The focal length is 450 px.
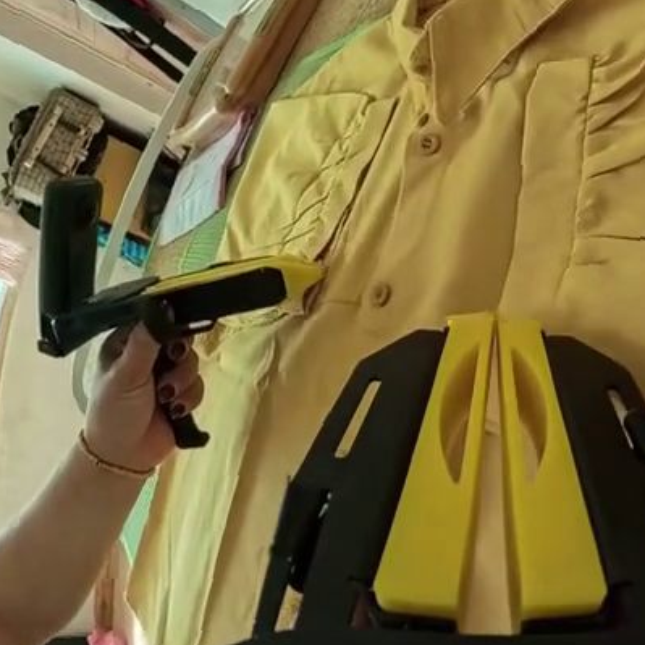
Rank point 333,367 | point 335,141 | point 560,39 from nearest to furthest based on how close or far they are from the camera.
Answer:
point 560,39 → point 333,367 → point 335,141

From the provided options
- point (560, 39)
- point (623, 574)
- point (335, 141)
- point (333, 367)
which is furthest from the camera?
point (335, 141)

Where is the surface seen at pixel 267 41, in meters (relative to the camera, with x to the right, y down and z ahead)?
(-0.118, -0.442, 0.669)

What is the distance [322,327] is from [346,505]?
29.0 centimetres

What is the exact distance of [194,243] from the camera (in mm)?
766

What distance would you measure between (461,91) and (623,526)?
0.295 metres

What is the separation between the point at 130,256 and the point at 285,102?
2293 mm

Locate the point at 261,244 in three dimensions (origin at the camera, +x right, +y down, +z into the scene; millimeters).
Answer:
(-68, -82, 498)

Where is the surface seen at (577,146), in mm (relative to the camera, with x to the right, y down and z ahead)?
(125, -94, 196)

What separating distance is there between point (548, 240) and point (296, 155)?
13.68 inches

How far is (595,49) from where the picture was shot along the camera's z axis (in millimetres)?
201

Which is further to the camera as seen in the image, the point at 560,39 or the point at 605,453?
the point at 560,39

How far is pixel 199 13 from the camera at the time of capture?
1.103 metres

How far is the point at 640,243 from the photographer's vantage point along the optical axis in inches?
6.17

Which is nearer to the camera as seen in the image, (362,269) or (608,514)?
(608,514)

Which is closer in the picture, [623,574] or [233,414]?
[623,574]

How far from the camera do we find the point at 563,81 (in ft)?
0.695

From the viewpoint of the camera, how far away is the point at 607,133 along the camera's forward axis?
0.182 m

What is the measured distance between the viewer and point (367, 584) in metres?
0.062

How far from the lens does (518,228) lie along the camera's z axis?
22.0cm

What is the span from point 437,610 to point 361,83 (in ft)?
1.539

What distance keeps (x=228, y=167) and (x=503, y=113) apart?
536 millimetres

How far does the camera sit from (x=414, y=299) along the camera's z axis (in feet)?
0.900
